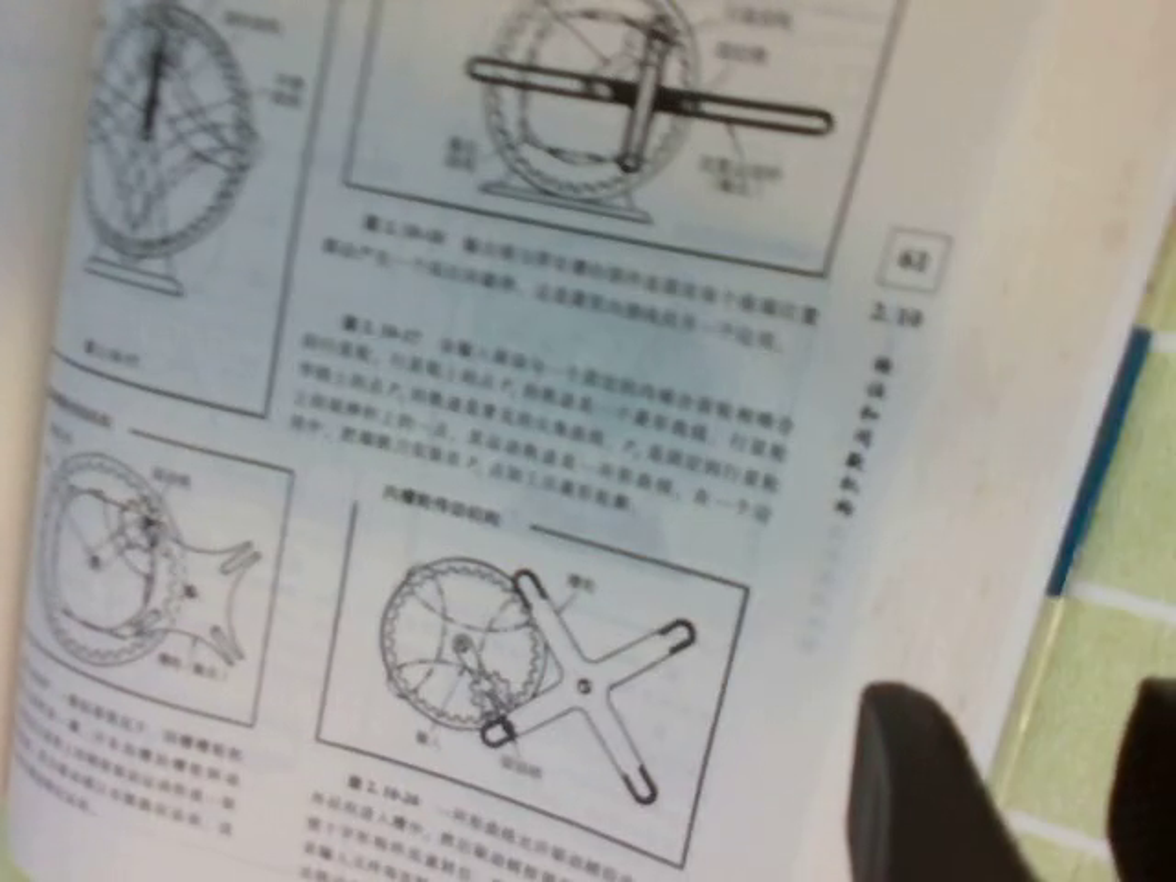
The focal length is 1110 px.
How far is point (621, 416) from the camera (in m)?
0.18
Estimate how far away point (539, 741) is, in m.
0.20
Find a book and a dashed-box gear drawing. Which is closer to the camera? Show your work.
Book: at (541, 394), depth ≈ 18.6 cm
Dashed-box gear drawing: at (129, 587), depth ≈ 21.3 cm
Compare the depths: 18.6 < 21.3
Closer: book
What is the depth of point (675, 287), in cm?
17.7
